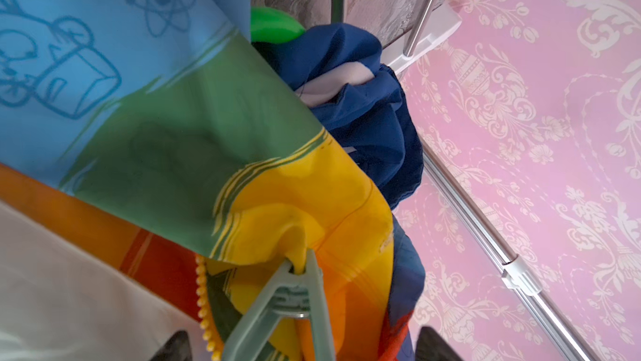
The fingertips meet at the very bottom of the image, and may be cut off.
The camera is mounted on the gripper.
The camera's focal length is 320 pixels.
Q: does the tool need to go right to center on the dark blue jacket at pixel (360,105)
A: yes
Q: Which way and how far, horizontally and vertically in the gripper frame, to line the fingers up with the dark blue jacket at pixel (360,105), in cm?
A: right by 3.7, up by 2.5
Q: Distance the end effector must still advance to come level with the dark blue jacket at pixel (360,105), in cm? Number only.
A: 14.3
